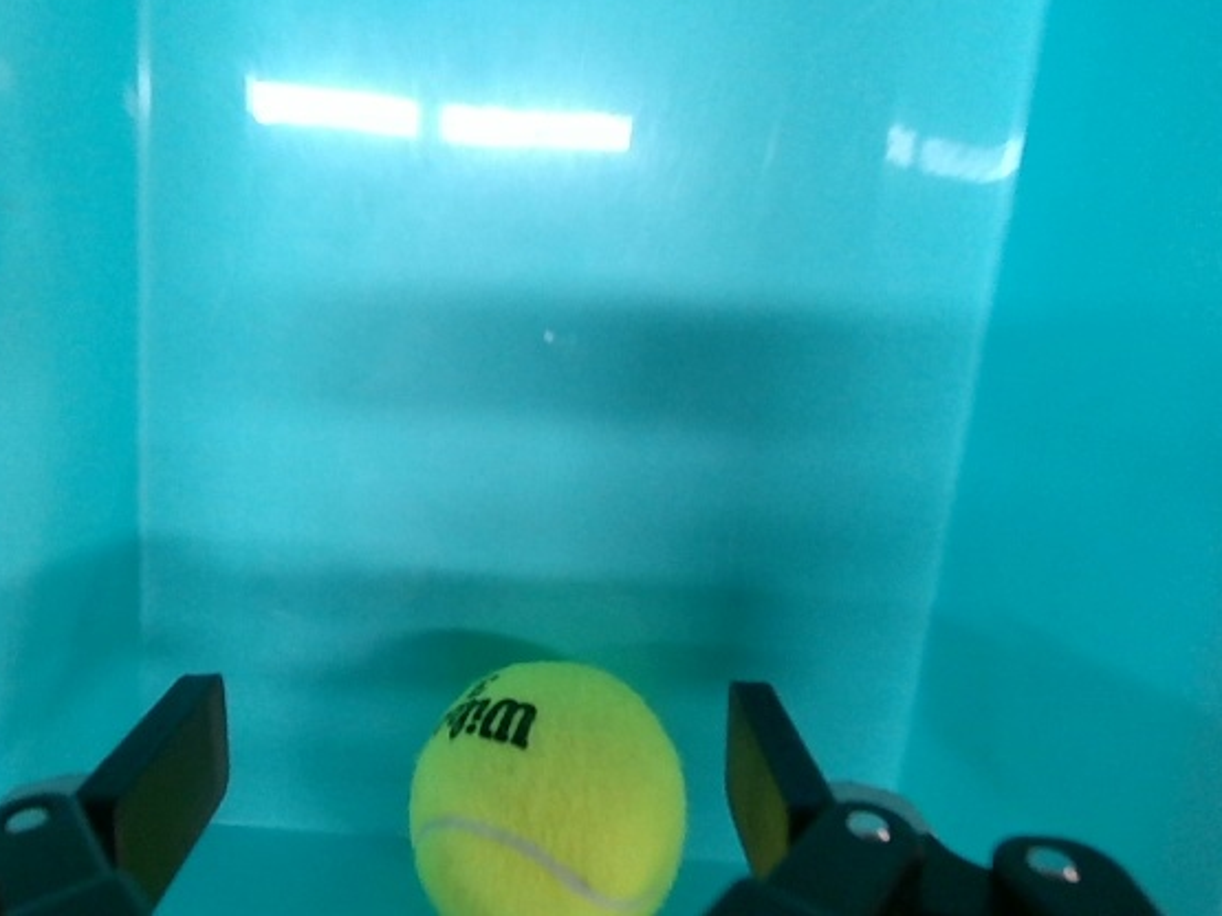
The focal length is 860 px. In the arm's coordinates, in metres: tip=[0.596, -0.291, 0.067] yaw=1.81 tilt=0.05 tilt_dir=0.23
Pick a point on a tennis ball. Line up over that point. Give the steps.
Tennis ball: at (547, 811)
Going straight down, the gripper lands at: (498, 573)
Error right in the image ≈ 0.011 m
Error up in the image ≈ -0.035 m
Image right, in the arm's axes = (cos(yaw), sin(yaw)) = (cos(1.81), sin(1.81)) = (-0.237, 0.972)
Image up, in the arm's axes = (-sin(yaw), cos(yaw)) = (-0.972, -0.237)
Move = error right · image right + error up · image up = 0.011 · (-0.237, 0.972) + (-0.035) · (-0.972, -0.237) = (0.031, 0.019) m
New position = tip + move = (0.596, -0.291) + (0.031, 0.019) = (0.627, -0.272) m
Distance to move = √(0.031² + 0.019²) = 0.036 m
Lined up before moving (within 0.02 m)? 0.036 ≥ 0.02, so no
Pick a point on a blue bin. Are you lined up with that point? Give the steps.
Blue bin: at (390, 278)
Going straight down, the gripper lands at: (498, 573)
Error right in the image ≈ -0.025 m
Error up in the image ≈ 0.079 m
Image right, in the arm's axes = (cos(yaw), sin(yaw)) = (cos(1.81), sin(1.81)) = (-0.237, 0.972)
Image up, in the arm's axes = (-sin(yaw), cos(yaw)) = (-0.972, -0.237)
Move = error right · image right + error up · image up = -0.025 · (-0.237, 0.972) + 0.079 · (-0.972, -0.237) = (-0.071, -0.043) m
New position = tip + move = (0.596, -0.291) + (-0.071, -0.043) = (0.525, -0.334) m
Distance to move = √((-0.071)² + (-0.043)²) = 0.083 m
Lined up (within 0.02 m)? 0.083 ≥ 0.02, so no
